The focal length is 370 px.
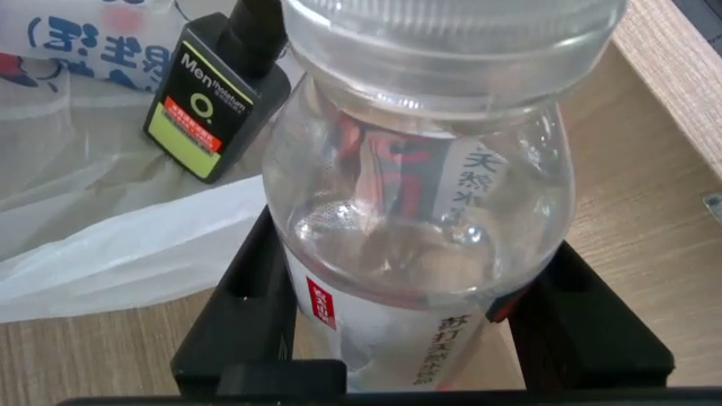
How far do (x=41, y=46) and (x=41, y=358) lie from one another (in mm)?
186

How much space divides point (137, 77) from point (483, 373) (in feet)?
1.278

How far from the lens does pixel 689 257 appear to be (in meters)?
0.241

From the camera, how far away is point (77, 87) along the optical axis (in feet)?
0.785

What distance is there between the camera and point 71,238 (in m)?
0.190

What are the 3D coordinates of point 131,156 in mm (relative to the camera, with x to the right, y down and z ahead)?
(-150, -30, 241)

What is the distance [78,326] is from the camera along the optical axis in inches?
7.04

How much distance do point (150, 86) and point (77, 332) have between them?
179 mm

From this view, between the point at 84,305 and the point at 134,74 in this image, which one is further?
the point at 134,74

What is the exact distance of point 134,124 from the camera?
25.3cm

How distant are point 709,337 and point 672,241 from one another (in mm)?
65

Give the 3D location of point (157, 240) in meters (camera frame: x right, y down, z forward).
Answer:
(-0.110, 0.021, 0.201)

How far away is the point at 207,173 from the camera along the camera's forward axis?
26.0 centimetres

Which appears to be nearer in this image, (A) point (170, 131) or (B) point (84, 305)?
(B) point (84, 305)

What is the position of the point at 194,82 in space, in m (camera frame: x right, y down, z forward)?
(-0.097, -0.071, 0.217)

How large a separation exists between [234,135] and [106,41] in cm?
11.9

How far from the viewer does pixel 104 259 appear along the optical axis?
19.3cm

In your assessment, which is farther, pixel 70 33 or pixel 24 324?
pixel 70 33

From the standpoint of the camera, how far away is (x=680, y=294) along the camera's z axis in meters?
0.248

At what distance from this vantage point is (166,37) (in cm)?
27.4

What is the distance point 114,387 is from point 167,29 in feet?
0.779
